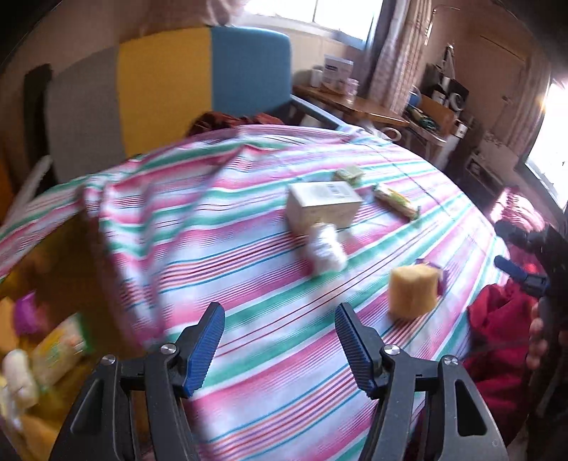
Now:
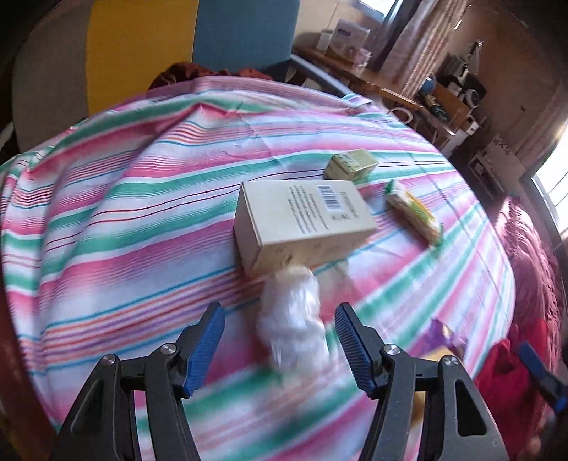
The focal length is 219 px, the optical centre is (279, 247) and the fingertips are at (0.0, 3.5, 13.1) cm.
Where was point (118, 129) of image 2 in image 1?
[190, 161]
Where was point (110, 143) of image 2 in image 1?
[186, 169]
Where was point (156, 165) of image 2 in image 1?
[227, 182]
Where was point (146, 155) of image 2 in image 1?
[219, 177]
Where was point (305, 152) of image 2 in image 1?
[316, 172]
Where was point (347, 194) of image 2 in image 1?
[343, 187]
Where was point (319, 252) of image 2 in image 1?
[334, 217]
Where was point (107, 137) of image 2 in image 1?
[183, 165]
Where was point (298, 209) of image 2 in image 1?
[317, 194]
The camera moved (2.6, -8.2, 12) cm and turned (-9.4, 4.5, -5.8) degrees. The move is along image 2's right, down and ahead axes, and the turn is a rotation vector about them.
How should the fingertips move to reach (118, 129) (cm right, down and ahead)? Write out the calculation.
Same point in image 1: (190, 161)
Lens distortion: too large to triangulate
Depth ≈ 17.0 cm
Right of the camera ≈ -18.2 cm
Down from the camera ≈ -13.4 cm
Offset = (right, down, depth) - fingertips = (-18.2, -13.4, 17.0) - (0.0, 3.5, 13.1) = (-18.2, -16.9, 3.9) cm
Would the fingertips close on that exact spot? no
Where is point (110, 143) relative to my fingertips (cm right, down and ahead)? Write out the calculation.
Same point in image 1: (186, 169)
Lens distortion: too large to triangulate
Depth ≈ 17.0 cm
Right of the camera ≈ -19.0 cm
Down from the camera ≈ -11.8 cm
Offset = (right, down, depth) - fingertips = (-19.0, -11.8, 17.0) - (0.0, 3.5, 13.1) = (-19.0, -15.3, 3.9) cm
Would the fingertips close on that exact spot? no
